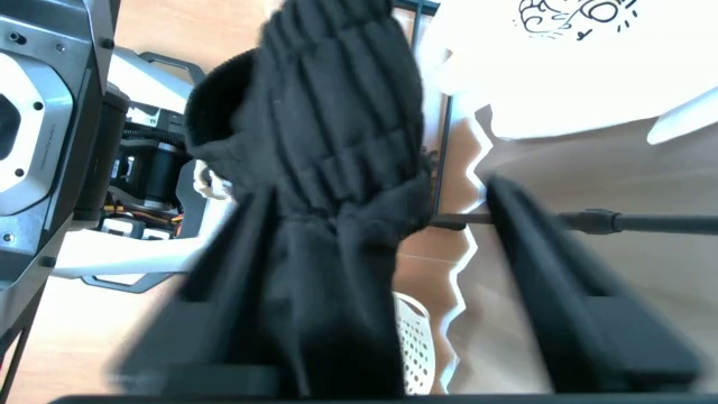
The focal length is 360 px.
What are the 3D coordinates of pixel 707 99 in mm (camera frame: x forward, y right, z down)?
(510, 503, -147)

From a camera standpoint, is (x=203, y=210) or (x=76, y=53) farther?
(x=203, y=210)

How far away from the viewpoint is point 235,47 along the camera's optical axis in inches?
45.37

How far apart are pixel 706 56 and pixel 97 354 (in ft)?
5.24

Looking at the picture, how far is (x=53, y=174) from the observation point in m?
0.34

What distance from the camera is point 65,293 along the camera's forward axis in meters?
1.10

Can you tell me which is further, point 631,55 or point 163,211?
point 163,211

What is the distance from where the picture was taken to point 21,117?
1.068 ft

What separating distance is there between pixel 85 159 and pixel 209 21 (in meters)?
0.95

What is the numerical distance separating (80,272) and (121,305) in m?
0.32

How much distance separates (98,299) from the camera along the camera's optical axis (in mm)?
1120

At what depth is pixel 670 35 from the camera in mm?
531

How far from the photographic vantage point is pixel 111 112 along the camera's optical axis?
42.8cm

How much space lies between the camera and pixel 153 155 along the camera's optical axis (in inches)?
36.06

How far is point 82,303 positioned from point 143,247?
43.9 centimetres

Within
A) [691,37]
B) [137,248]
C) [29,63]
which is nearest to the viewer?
[29,63]

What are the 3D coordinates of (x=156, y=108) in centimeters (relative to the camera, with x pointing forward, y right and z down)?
(90.6, -50.2, -23.7)

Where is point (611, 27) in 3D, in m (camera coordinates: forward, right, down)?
(0.601, 0.433, -0.295)

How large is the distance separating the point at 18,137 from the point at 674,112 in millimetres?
844

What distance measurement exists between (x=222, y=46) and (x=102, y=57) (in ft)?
2.88

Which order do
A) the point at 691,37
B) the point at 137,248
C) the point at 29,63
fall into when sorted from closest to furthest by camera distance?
the point at 29,63 → the point at 691,37 → the point at 137,248

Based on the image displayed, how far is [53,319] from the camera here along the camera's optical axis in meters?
1.10

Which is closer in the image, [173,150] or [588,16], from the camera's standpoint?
[588,16]
